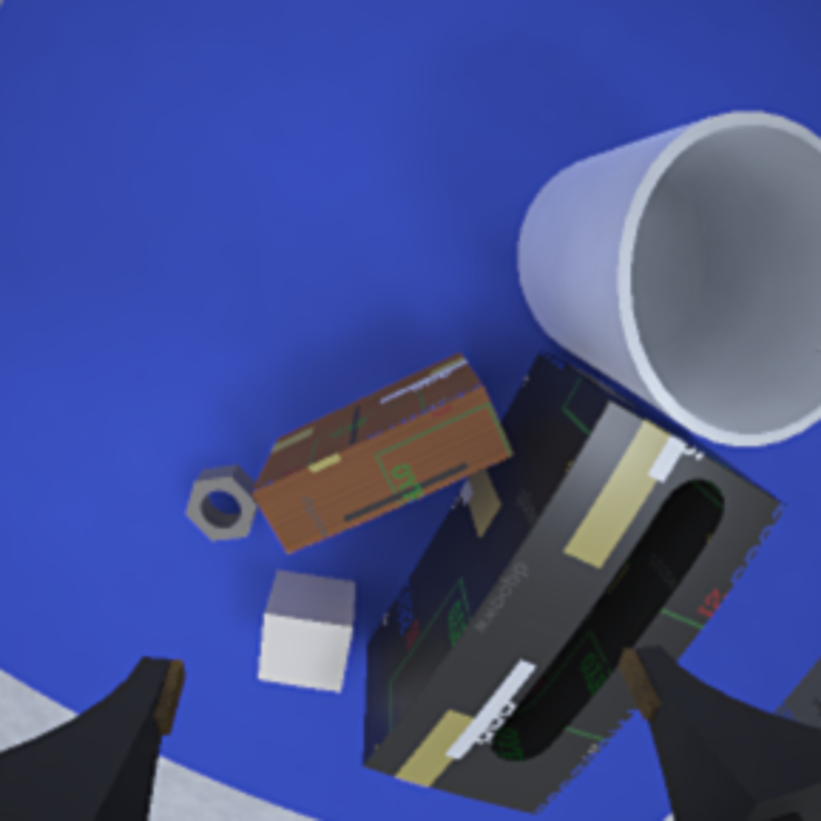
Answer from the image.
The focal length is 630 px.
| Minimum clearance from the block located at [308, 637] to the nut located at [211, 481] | 24 mm |
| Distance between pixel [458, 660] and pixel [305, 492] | 70 mm |
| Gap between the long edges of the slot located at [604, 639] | 23 mm |
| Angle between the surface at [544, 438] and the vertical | 0 degrees |
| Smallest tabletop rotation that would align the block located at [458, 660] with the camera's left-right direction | 63 degrees |
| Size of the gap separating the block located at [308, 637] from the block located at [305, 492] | 39 mm |
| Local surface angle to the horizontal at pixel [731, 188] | 90 degrees |
